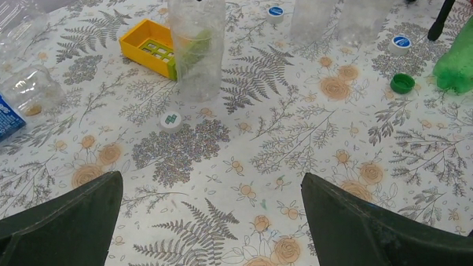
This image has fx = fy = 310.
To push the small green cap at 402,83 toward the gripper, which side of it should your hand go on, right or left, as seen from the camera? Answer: right
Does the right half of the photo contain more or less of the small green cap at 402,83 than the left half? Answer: more
